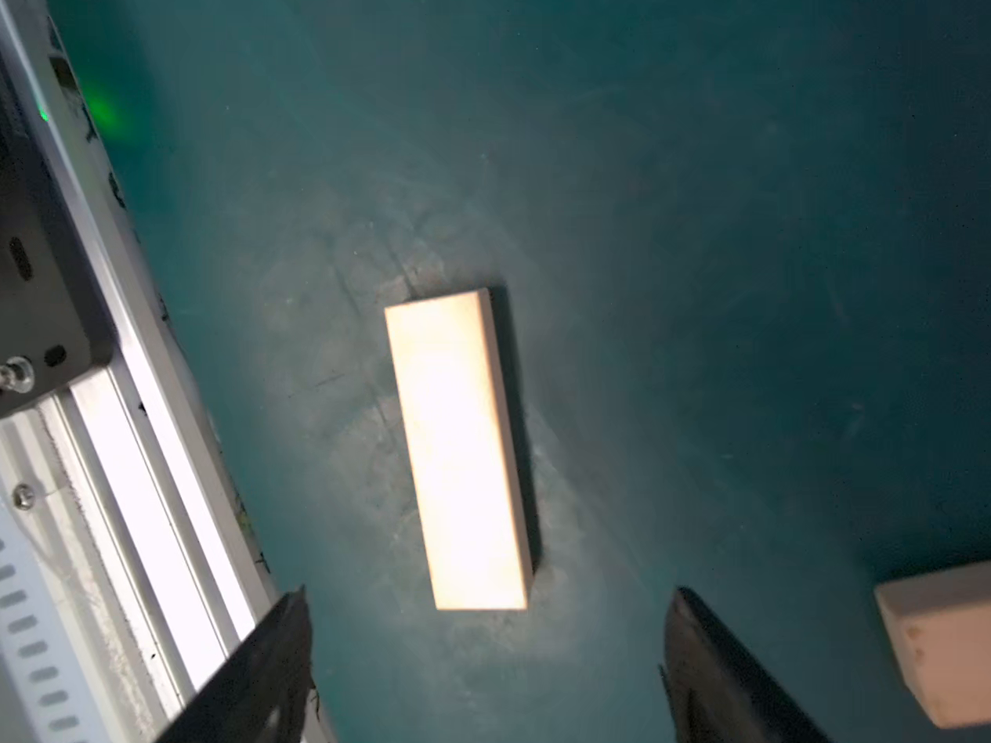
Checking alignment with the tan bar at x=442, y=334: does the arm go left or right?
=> left
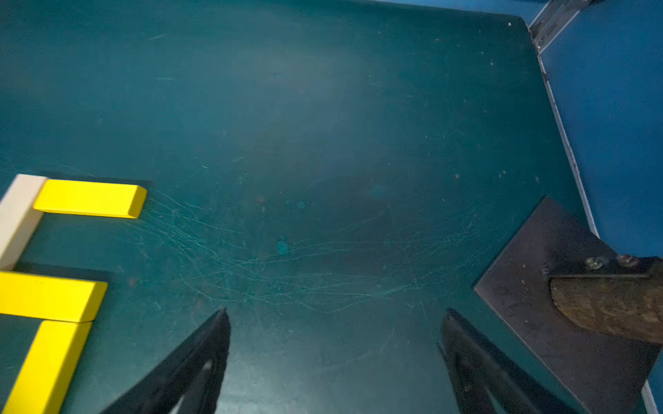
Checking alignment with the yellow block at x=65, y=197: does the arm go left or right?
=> left
